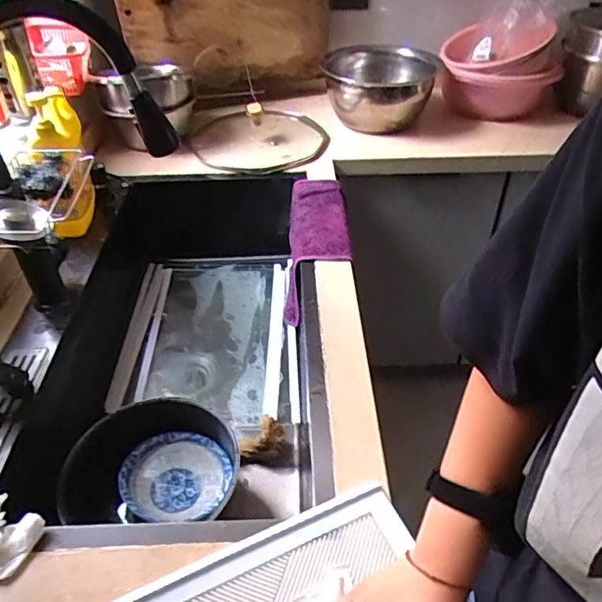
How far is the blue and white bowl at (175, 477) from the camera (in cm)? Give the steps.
Edges: (117, 477), (232, 477)
Physical span ≈ 16.5 cm
Span in the image = 232 − 117 = 115 px
Focal length ≈ 520 px
Depth = focal length × physical span / span in the image = 520 × 16.5 / 115 = 74.6 cm
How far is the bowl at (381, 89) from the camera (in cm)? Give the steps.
Edges: (321, 67), (441, 67)
Physical span ≈ 30.8 cm
Span in the image = 441 − 321 = 120 px
Depth = focal length × physical span / span in the image = 520 × 30.8 / 120 = 133.5 cm
